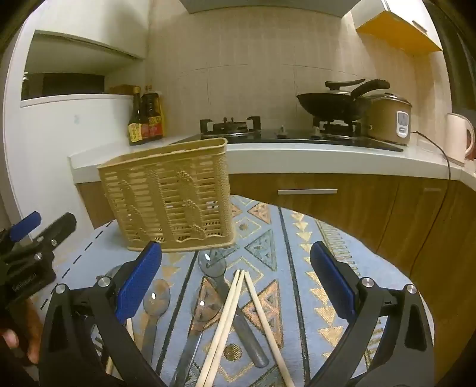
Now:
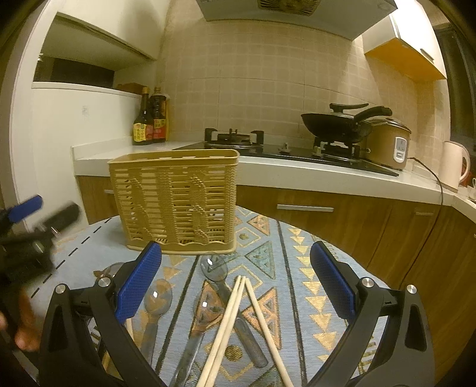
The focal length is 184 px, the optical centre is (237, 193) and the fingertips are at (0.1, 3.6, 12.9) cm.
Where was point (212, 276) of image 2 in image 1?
[210, 272]
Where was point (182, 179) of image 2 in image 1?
[171, 175]
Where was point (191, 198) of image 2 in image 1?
[181, 193]
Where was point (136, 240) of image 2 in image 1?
[135, 241]
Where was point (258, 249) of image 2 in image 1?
[259, 239]
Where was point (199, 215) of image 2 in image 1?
[191, 210]
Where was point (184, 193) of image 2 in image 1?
[175, 188]
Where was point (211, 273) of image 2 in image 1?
[209, 269]
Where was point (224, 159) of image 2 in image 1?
[211, 148]
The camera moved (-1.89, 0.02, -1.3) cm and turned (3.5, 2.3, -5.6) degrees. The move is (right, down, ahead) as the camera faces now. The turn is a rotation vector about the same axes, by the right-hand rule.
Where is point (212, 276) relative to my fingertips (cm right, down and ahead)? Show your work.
Same point in image 1: (210, 272)
Lens distortion: small
Without the rotation = (210, 272) rotated by (-3.5, -2.3, 5.6) degrees = (193, 283)
Parallax in x = 193 - 212 = -19 px
Pixels from centre = 193 - 237 = -44 px
Depth = (focal length * move right - pixels from centre * move ahead) / parallax = (184 * (-1.89) - (-44) * (-1.3)) / (-19) = (-347.76 - 57.2) / (-19) = -404.96 / (-19) = 21.3 cm
Right of the camera: about -3.2 cm
Down from the camera: about 10.4 cm
Offset = (right, down, depth) - fingertips = (-3.2, 10.4, 21.3) - (0.1, 3.6, 12.9) = (-3.3, 6.8, 8.4) cm
Between the fingers? no
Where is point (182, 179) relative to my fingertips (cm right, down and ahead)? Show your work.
Same point in image 1: (171, 175)
Lens distortion: too large to triangulate
Depth: about 21.6 cm
Right of the camera: about -6.7 cm
Down from the camera: about -1.7 cm
Offset = (right, down, depth) - fingertips = (-6.7, -1.7, 21.6) - (0.1, 3.6, 12.9) = (-6.8, -5.3, 8.7) cm
Between the fingers? no
